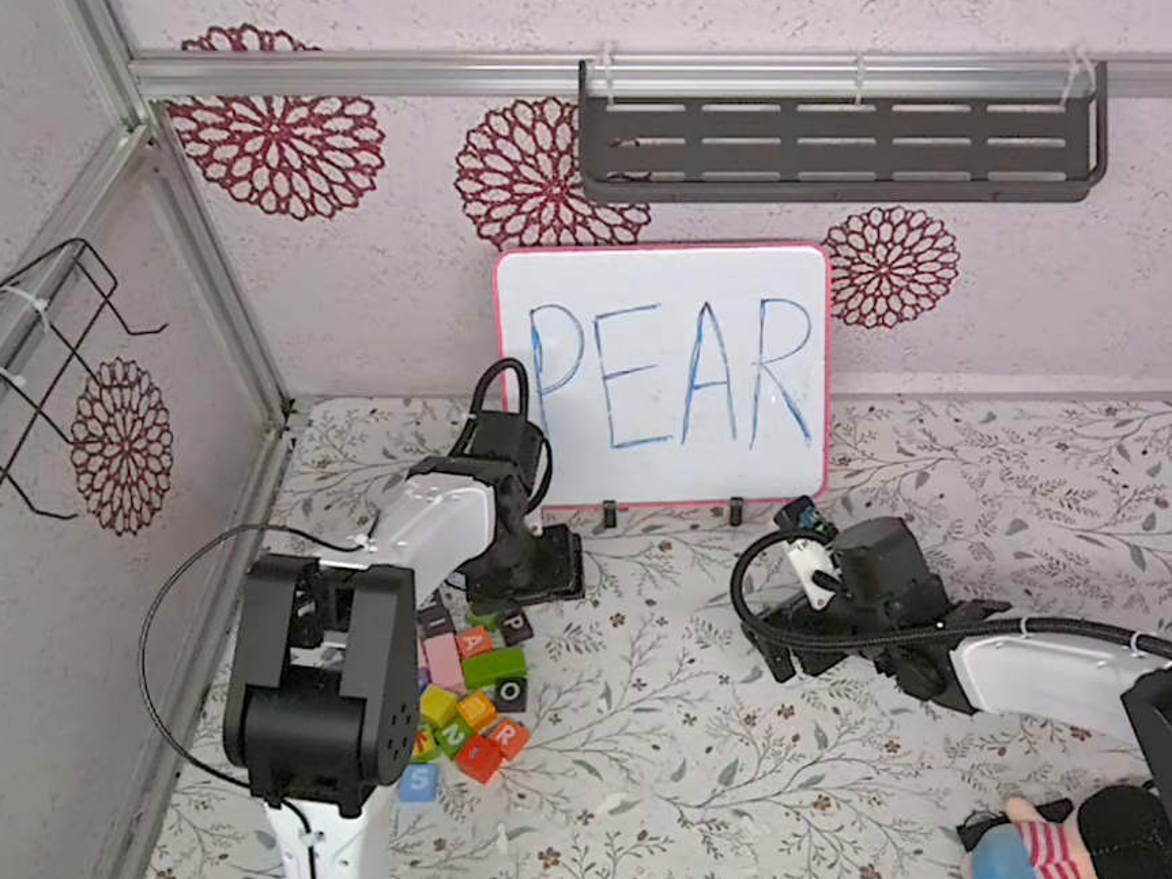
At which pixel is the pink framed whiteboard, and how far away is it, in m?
(652, 377), 1.070 m
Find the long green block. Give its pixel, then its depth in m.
(482, 671), 0.995 m
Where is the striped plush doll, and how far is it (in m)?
(1099, 871), 0.806 m
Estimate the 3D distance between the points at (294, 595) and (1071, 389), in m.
1.007
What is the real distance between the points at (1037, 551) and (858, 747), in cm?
31.9
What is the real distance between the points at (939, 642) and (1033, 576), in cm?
40.1
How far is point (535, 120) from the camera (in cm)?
100.2
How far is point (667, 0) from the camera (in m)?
0.912
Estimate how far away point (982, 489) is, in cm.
115.6
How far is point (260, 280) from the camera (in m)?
1.148
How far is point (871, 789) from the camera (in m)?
0.926
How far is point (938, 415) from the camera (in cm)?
123.2
